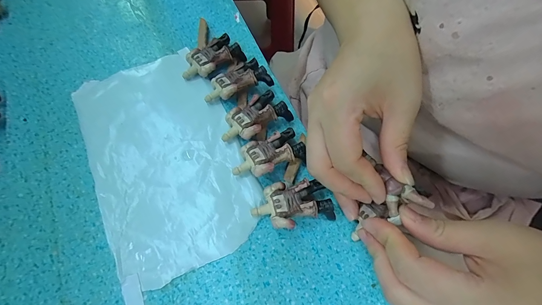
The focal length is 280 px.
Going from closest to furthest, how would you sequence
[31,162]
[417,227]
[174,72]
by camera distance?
[417,227] → [31,162] → [174,72]

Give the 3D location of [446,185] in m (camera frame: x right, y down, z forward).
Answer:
(0.176, 0.033, 0.282)

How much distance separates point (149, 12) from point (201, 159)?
18.8 cm

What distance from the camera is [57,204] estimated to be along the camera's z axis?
8.42 inches

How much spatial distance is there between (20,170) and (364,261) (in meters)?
0.278

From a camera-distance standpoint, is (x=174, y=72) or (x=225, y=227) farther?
(x=174, y=72)

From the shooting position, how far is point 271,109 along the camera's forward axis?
0.779 feet

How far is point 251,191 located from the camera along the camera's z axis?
0.740 ft

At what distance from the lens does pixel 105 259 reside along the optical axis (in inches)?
7.87

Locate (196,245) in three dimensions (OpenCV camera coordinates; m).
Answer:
(-0.055, 0.068, 0.205)

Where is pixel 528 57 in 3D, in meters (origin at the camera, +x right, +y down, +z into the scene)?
(0.135, -0.050, 0.147)

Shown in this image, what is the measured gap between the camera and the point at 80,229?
0.207 meters

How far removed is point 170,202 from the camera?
8.62 inches

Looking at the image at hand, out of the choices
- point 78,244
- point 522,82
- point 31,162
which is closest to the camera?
point 522,82

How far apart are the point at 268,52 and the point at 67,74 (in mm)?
909

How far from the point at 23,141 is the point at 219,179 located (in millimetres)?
168

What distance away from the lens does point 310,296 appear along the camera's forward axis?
0.643ft

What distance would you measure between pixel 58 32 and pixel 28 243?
0.209 m

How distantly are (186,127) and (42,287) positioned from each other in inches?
5.91

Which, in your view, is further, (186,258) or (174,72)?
(174,72)

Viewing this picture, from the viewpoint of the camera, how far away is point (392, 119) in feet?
0.589

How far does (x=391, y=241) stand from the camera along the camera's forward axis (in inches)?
6.86
